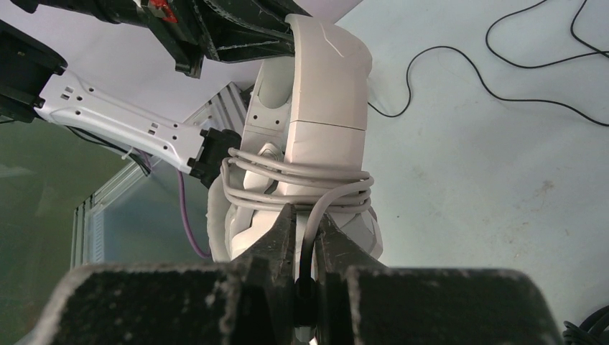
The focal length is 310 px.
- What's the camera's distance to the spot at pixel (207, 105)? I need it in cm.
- It's about 75.2 centimetres away.
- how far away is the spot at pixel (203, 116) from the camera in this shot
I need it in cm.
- About 74.0 centimetres.
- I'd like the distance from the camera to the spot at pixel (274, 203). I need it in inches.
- Somewhere near 6.0 inches.
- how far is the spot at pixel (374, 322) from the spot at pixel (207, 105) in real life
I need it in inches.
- Just about 30.8 inches.
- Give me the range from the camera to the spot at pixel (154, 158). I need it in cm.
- 77.0 centimetres.
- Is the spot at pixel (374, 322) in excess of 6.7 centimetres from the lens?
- No.
